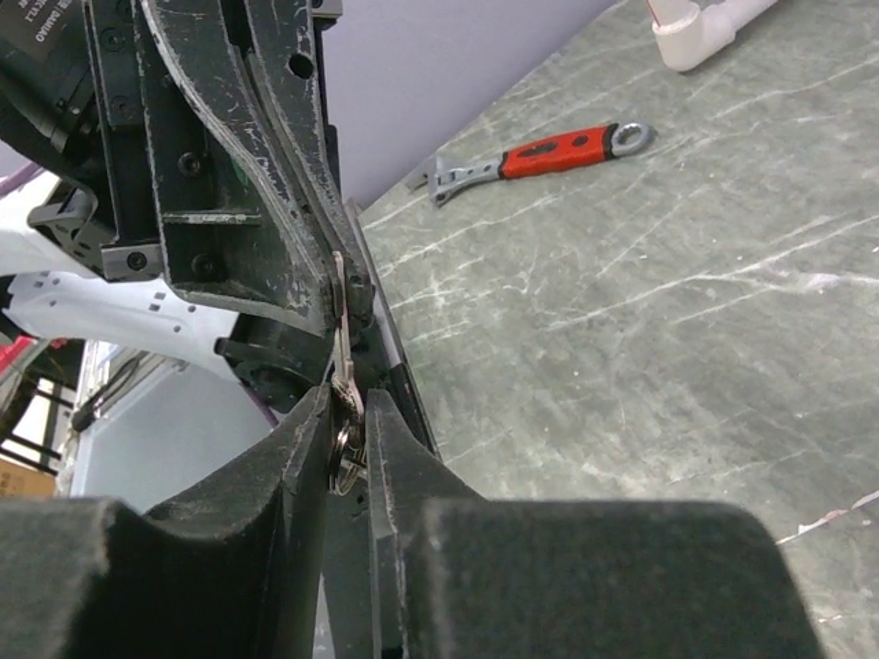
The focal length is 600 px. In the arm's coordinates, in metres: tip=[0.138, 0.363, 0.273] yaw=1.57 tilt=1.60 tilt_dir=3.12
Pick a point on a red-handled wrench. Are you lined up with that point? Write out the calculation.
Red-handled wrench: at (563, 151)
Going straight down, the gripper lands at: (677, 631)
Offset right in the image: about 0.036 m (as if seen from straight overhead; perspective puts the point's pixel left of the landing spot)
Offset up in the image: about 0.372 m
Image right, in the arm's axes = (cos(yaw), sin(yaw)) = (cos(1.57), sin(1.57)) = (0.001, 1.000)
Image up, in the arm's axes = (-sin(yaw), cos(yaw)) = (-1.000, 0.001)
Move = offset right * image right + offset up * image up = 0.036 * (0.001, 1.000) + 0.372 * (-1.000, 0.001) = (-0.372, 0.036) m
Target = tip + move = (0.138, 0.363) + (-0.372, 0.036) = (-0.234, 0.399) m
Distance to move = sqrt((-0.372)^2 + 0.036^2) = 0.374 m
Lined up (within 0.02 m)? 0.374 >= 0.02, so no
